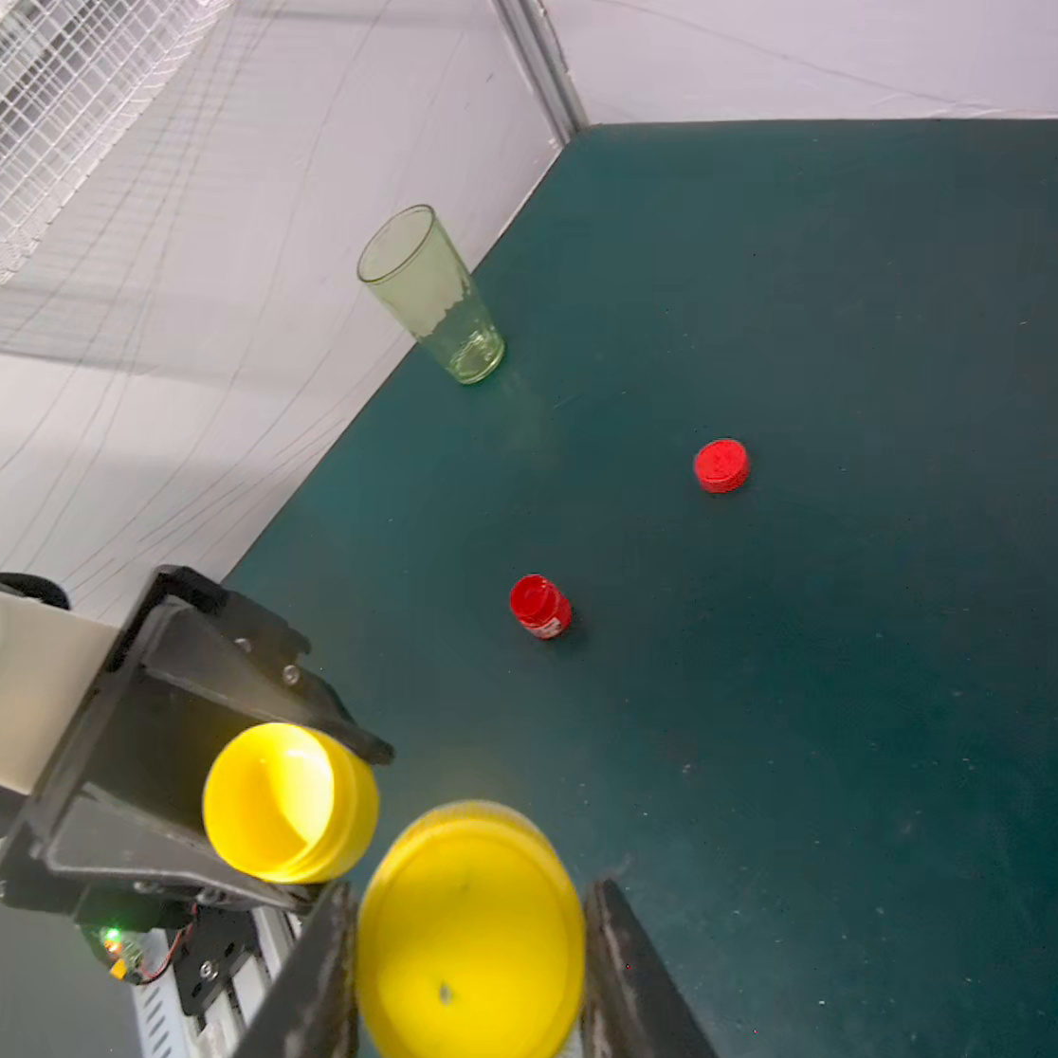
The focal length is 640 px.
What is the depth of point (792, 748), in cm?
33.6
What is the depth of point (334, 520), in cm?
65.2
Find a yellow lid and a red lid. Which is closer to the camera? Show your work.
Yellow lid: pixel (468, 918), depth ≈ 8.4 cm
Red lid: pixel (720, 464), depth ≈ 42.6 cm
Comparison: 8.4 < 42.6
Closer to the camera: yellow lid
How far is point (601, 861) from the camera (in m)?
0.358
